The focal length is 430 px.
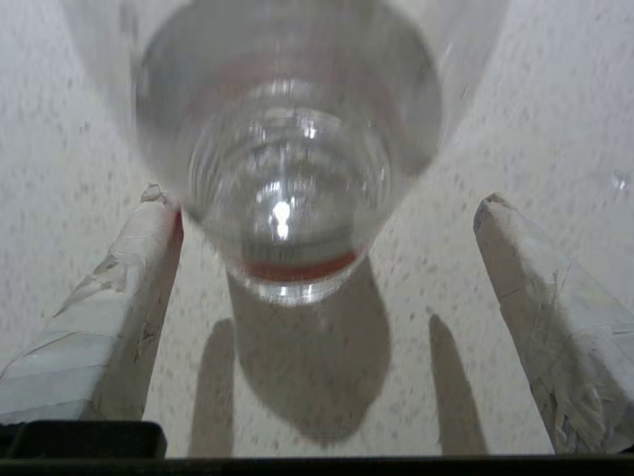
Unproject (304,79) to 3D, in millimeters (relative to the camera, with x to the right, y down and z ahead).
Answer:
(-5, -70, 185)

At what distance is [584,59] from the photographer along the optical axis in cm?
20.7

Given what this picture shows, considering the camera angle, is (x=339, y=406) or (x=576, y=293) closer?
(x=576, y=293)

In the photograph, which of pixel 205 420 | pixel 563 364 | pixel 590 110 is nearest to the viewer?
pixel 563 364

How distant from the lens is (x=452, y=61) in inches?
8.09

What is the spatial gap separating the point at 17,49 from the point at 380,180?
0.635ft

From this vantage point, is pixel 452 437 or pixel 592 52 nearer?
pixel 452 437

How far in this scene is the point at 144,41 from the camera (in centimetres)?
19.2

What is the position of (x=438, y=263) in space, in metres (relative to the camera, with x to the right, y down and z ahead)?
(0.051, 0.011, 0.181)

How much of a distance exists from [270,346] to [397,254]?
66mm

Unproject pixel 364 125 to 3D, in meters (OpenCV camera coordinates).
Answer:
(0.021, -0.049, 0.184)

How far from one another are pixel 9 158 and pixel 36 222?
36 mm

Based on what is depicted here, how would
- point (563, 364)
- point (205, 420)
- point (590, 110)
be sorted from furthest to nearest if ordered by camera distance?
point (590, 110), point (205, 420), point (563, 364)

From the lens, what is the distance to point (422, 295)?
0.178m

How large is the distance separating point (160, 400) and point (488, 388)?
13.1 centimetres

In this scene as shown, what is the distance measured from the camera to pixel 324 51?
0.189 meters

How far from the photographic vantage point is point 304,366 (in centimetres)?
17.0

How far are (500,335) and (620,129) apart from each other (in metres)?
0.113

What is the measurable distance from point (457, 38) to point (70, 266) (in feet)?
0.687

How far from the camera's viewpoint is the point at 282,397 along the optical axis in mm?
167

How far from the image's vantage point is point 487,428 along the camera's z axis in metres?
0.166

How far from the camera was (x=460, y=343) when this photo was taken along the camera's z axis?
17.4 centimetres
